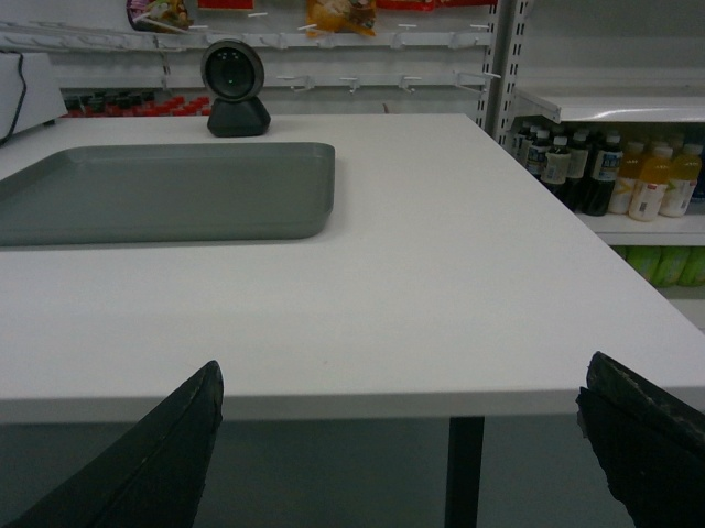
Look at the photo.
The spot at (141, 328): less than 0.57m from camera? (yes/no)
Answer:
Yes.
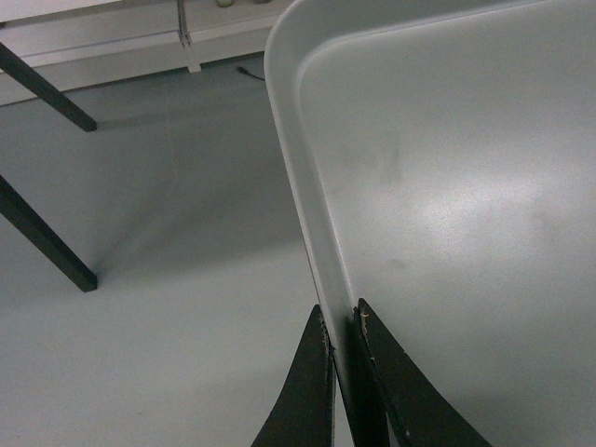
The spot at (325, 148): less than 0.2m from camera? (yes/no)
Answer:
Yes.
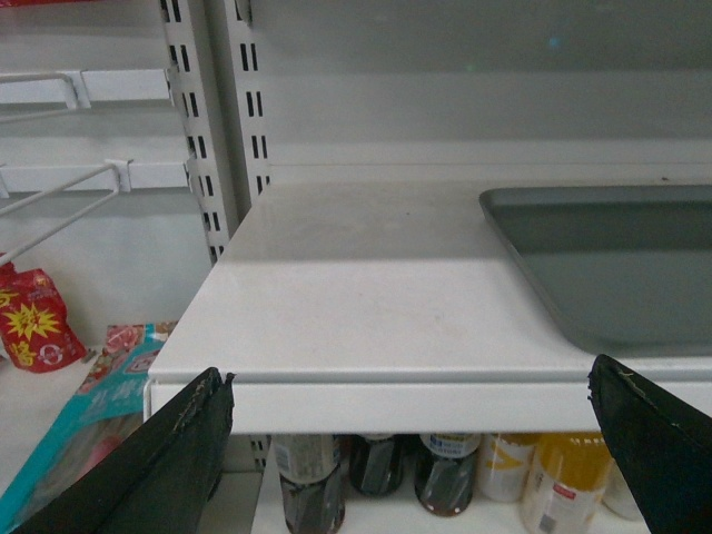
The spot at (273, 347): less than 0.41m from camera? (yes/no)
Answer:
Yes.
